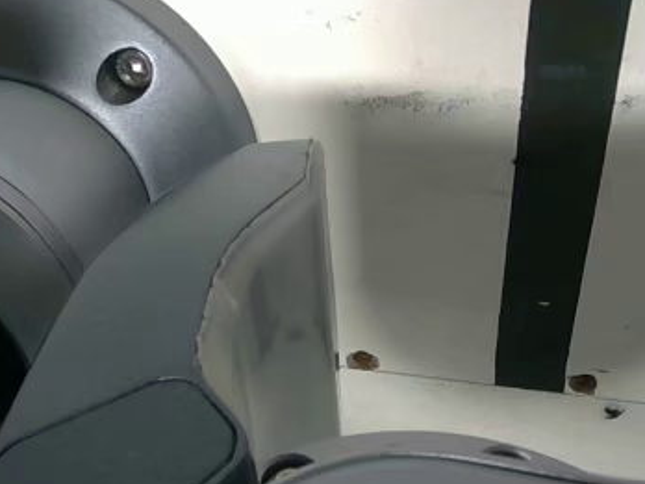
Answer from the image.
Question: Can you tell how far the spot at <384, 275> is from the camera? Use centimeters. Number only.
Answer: 20.2

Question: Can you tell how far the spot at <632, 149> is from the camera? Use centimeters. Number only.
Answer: 16.5

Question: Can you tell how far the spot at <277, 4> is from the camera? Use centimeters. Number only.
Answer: 16.1

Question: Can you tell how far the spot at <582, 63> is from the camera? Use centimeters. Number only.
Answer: 15.5

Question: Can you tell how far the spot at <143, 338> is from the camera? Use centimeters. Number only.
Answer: 8.1

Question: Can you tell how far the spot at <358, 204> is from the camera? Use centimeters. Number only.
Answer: 18.9

